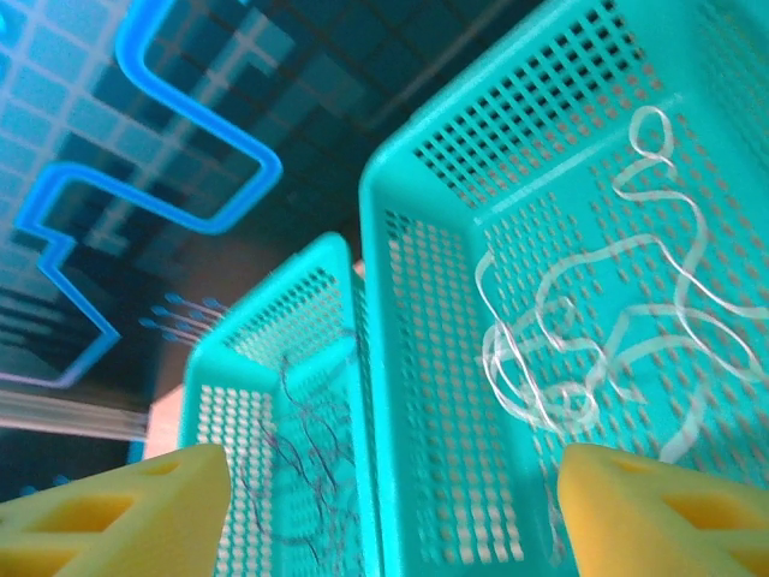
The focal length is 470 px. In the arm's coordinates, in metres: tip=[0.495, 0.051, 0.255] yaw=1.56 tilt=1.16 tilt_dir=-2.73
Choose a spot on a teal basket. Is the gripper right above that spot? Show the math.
Teal basket: at (500, 171)
Going straight down, the gripper lands at: (708, 528)
Error right in the image: about -0.061 m
Error up in the image: about 0.264 m
Image right, in the arm's axes = (cos(yaw), sin(yaw)) = (cos(1.56), sin(1.56)) = (0.011, 1.000)
Image up, in the arm's axes = (-sin(yaw), cos(yaw)) = (-1.000, 0.011)
Move = error right * image right + error up * image up = -0.061 * (0.011, 1.000) + 0.264 * (-1.000, 0.011) = (-0.265, -0.058) m
Goal = tip + move = (0.495, 0.051) + (-0.265, -0.058) = (0.230, -0.007) m
Distance to move = sqrt((-0.265)^2 + (-0.058)^2) = 0.271 m
Lined up (within 0.02 m)? 0.271 >= 0.02, so no
